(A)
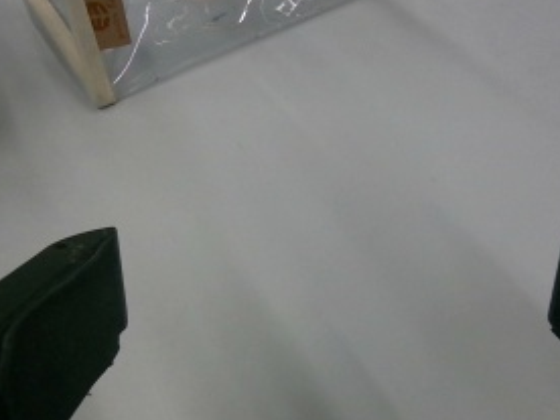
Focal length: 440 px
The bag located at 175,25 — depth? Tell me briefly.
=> 27.8 centimeters, roughly.
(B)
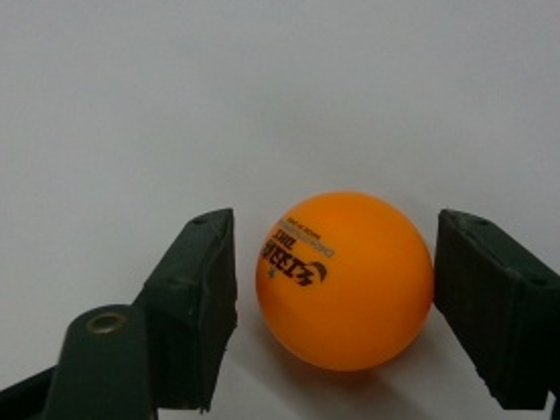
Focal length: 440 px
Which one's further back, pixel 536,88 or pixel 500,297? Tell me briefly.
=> Farther: pixel 536,88
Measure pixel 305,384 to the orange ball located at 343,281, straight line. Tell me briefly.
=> Roughly 4.4 centimeters in a straight line.
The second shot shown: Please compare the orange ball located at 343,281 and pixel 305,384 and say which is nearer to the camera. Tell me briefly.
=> I'd say the orange ball located at 343,281.
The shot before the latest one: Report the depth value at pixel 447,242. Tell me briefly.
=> Depth: 17.5 centimeters.
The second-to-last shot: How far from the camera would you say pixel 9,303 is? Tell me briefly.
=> The depth is 6.2 centimeters.
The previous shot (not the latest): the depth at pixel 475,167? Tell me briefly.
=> 19.6 centimeters, roughly.
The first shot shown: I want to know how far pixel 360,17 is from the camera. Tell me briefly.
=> About 26.9 centimeters.
